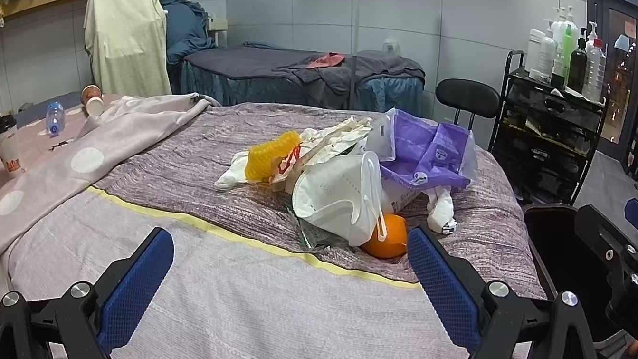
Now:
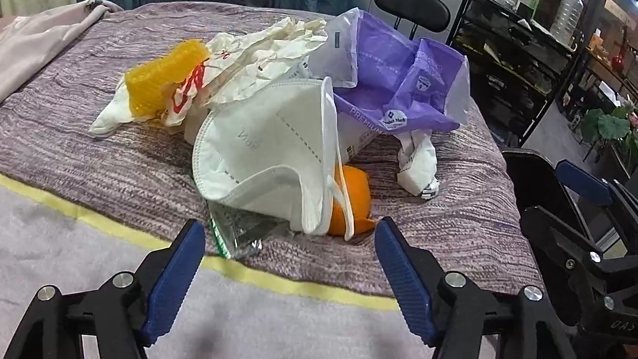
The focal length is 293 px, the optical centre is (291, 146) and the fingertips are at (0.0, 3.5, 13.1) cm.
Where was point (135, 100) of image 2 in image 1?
[252, 167]
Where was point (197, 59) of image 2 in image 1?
[295, 143]
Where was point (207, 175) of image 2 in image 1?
[300, 206]
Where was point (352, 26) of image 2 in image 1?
[391, 121]
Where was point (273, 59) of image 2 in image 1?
[339, 141]
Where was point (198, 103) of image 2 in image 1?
[296, 168]
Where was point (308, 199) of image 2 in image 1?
[360, 224]
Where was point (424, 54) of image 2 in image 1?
[441, 134]
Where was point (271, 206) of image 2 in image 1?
[337, 227]
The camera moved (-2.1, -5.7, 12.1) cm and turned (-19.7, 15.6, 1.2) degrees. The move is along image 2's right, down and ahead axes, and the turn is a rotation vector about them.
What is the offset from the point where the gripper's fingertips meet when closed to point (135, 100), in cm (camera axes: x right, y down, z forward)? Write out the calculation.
Same point in image 1: (252, 167)
Lens distortion: too large to triangulate
Depth ≈ 21.2 cm
Right of the camera ≈ -12.7 cm
Down from the camera ≈ -3.7 cm
Offset = (right, down, depth) - fingertips = (-12.7, -3.7, 21.2) - (0.0, 3.5, 13.1) = (-12.7, -7.2, 8.1) cm
Between the fingers? no
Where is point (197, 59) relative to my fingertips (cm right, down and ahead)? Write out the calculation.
Same point in image 1: (295, 143)
Lens distortion: too large to triangulate
Depth ≈ 19.2 cm
Right of the camera ≈ -6.6 cm
Down from the camera ≈ -6.2 cm
Offset = (right, down, depth) - fingertips = (-6.6, -6.2, 19.2) - (0.0, 3.5, 13.1) = (-6.6, -9.7, 6.1) cm
Between the fingers? no
